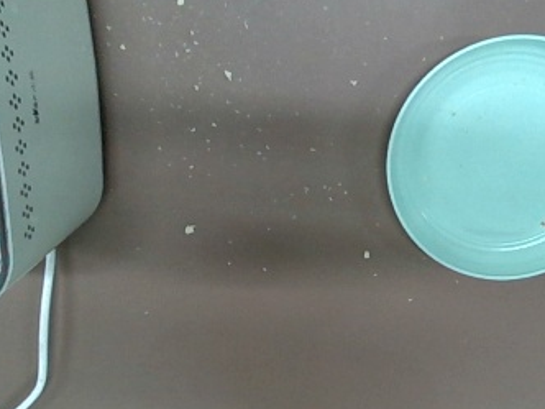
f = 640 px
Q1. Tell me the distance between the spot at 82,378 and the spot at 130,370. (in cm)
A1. Somewhere around 4.6 centimetres.

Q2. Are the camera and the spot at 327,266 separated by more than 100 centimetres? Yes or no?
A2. No

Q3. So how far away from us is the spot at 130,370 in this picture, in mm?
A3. About 599 millimetres.

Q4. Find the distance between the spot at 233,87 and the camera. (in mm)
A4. The spot at 233,87 sits about 510 millimetres away.

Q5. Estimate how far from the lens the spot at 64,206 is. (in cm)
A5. Around 45.4 centimetres.

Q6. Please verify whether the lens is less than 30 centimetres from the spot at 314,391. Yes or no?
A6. No

